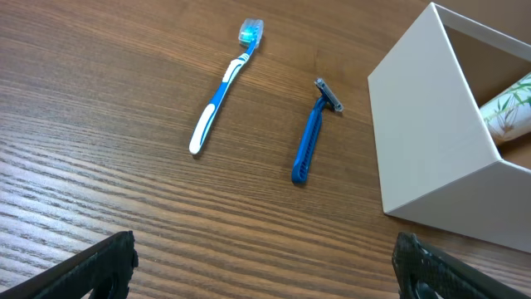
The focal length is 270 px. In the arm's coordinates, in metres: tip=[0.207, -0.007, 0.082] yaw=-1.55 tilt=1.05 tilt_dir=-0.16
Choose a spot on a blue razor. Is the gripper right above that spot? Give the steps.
Blue razor: pixel (303, 160)
Spot straight below the gripper: (218, 279)
Offset right in the image ≈ 0.062 m
Offset up in the image ≈ 0.094 m
Image right, in the arm's axes = (cos(yaw), sin(yaw)) = (cos(-1.55), sin(-1.55)) = (0.021, -1.000)
Image up, in the arm's axes = (-sin(yaw), cos(yaw)) = (1.000, 0.021)
Move = offset right × image right + offset up × image up = 0.062 × (0.021, -1.000) + 0.094 × (1.000, 0.021) = (0.095, -0.060) m
Goal = tip + move = (0.207, -0.007) + (0.095, -0.060) = (0.302, -0.067) m
Distance to move = √(0.095² + (-0.060)²) = 0.112 m
Lined up (within 0.02 m)? 0.112 ≥ 0.02, so no
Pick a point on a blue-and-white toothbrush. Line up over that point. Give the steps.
Blue-and-white toothbrush: pixel (251, 29)
Spot straight below the gripper: (218, 279)
Offset right in the image ≈ 0.010 m
Offset up in the image ≈ 0.253 m
Image right, in the arm's axes = (cos(yaw), sin(yaw)) = (cos(-1.55), sin(-1.55)) = (0.021, -1.000)
Image up, in the arm's axes = (-sin(yaw), cos(yaw)) = (1.000, 0.021)
Move = offset right × image right + offset up × image up = 0.010 × (0.021, -1.000) + 0.253 × (1.000, 0.021) = (0.253, -0.005) m
Goal = tip + move = (0.207, -0.007) + (0.253, -0.005) = (0.460, -0.012) m
Distance to move = √(0.253² + (-0.005)²) = 0.253 m
Lined up already (within 0.02 m)? 0.253 ≥ 0.02, so no
